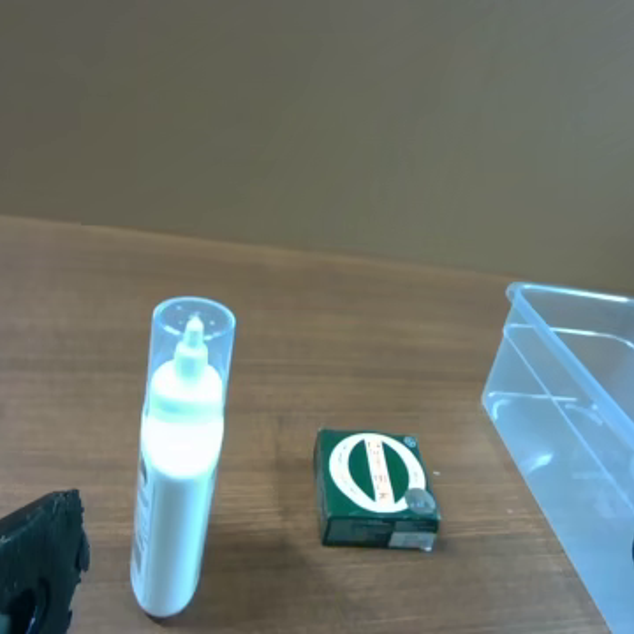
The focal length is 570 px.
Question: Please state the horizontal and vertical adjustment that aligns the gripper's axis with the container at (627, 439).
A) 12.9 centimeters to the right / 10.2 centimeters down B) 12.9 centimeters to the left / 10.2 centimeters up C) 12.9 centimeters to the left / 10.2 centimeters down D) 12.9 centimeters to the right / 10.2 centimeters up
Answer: A) 12.9 centimeters to the right / 10.2 centimeters down

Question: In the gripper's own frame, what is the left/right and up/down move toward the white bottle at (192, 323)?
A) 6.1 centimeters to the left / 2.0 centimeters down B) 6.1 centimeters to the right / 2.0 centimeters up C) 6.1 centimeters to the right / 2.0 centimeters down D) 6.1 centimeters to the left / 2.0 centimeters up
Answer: A) 6.1 centimeters to the left / 2.0 centimeters down

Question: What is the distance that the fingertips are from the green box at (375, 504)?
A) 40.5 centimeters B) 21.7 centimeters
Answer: B) 21.7 centimeters

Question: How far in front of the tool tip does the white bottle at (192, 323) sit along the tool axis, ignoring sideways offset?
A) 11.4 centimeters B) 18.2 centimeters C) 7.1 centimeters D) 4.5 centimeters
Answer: A) 11.4 centimeters

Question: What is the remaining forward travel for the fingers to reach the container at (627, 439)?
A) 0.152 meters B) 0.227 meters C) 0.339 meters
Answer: A) 0.152 meters

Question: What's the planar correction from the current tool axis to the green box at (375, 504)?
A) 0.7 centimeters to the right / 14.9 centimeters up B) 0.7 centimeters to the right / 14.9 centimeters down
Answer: B) 0.7 centimeters to the right / 14.9 centimeters down

